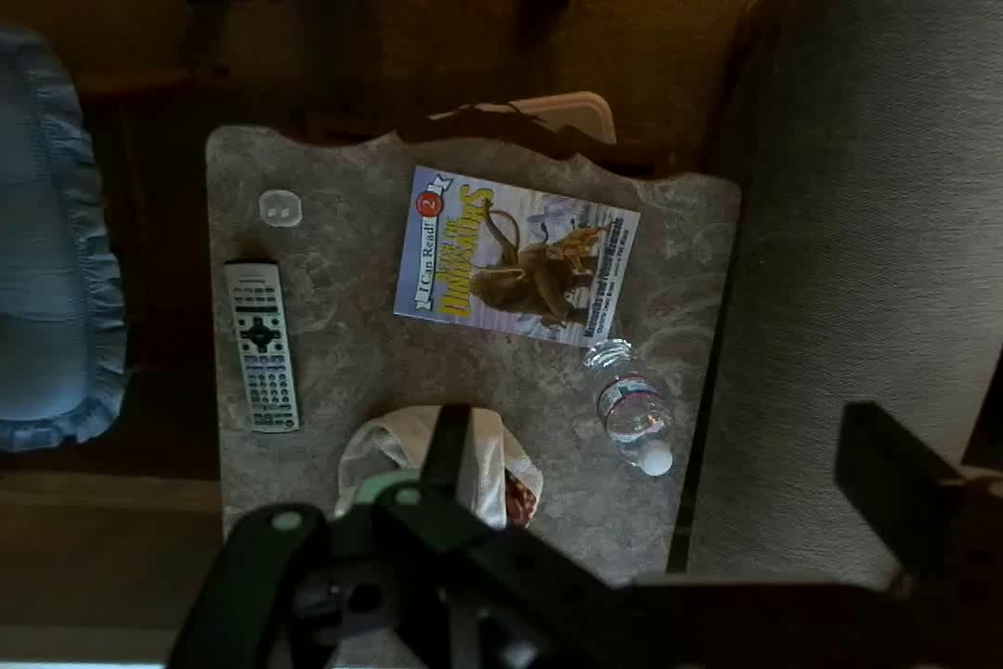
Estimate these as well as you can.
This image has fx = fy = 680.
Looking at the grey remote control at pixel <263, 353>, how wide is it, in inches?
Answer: 2.0 in
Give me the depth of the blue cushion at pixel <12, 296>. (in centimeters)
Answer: 77.7 cm
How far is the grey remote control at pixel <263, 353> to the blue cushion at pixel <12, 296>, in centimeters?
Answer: 33.2 cm
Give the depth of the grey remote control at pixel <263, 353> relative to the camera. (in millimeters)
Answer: 698 mm
